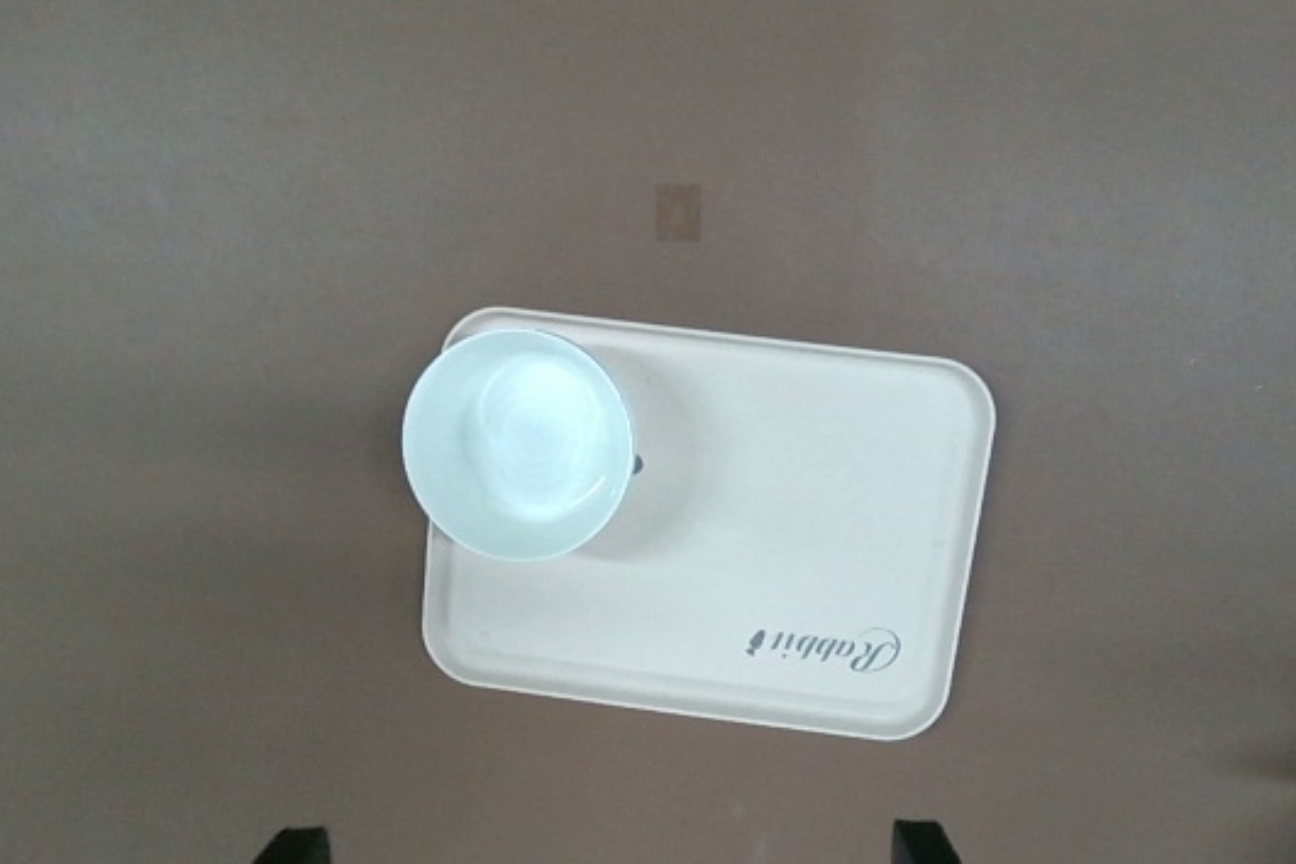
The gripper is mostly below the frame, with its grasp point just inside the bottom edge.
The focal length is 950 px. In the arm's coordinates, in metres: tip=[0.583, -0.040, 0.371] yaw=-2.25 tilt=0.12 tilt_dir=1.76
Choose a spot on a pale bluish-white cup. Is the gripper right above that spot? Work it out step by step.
Pale bluish-white cup: at (518, 447)
Going straight down, the gripper lands at: (711, 473)
Error right in the picture ≈ -0.106 m
Error up in the picture ≈ 0.017 m
Picture right, in the arm's axes = (cos(yaw), sin(yaw)) = (cos(-2.25), sin(-2.25)) = (-0.628, -0.778)
Picture up, in the arm's axes = (-sin(yaw), cos(yaw)) = (0.778, -0.628)
Move = error right * picture right + error up * picture up = -0.106 * (-0.628, -0.778) + 0.017 * (0.778, -0.628) = (0.080, 0.072) m
New position = tip + move = (0.583, -0.040) + (0.080, 0.072) = (0.663, 0.032) m
Length of the move = sqrt(0.080^2 + 0.072^2) = 0.108 m
Lined up (within 0.02 m)? 0.108 >= 0.02, so no
